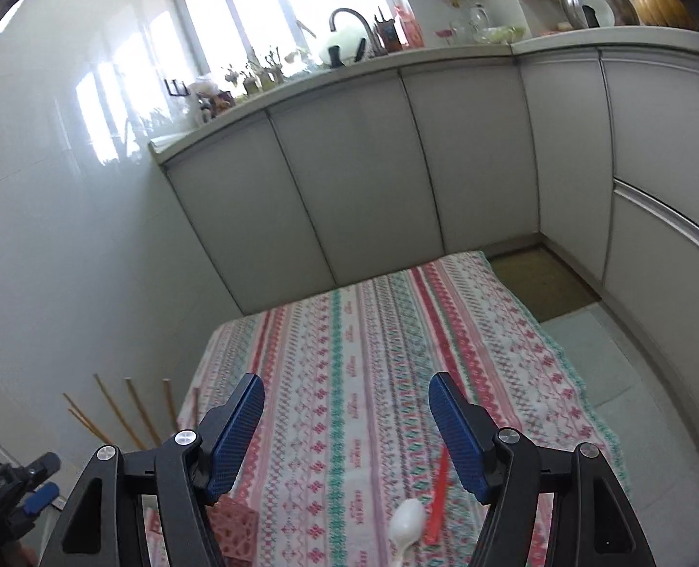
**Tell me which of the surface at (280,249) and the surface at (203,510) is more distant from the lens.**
Probably the surface at (280,249).

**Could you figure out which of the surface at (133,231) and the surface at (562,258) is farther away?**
I'd go with the surface at (562,258).

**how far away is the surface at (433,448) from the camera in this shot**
0.287 metres, roughly.

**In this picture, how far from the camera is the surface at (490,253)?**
1.038 metres.

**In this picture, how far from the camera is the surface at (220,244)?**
That's 0.991 metres.

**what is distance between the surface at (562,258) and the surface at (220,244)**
Just about 1.252 metres.

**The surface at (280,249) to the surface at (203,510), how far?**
Roughly 1.003 metres in a straight line.

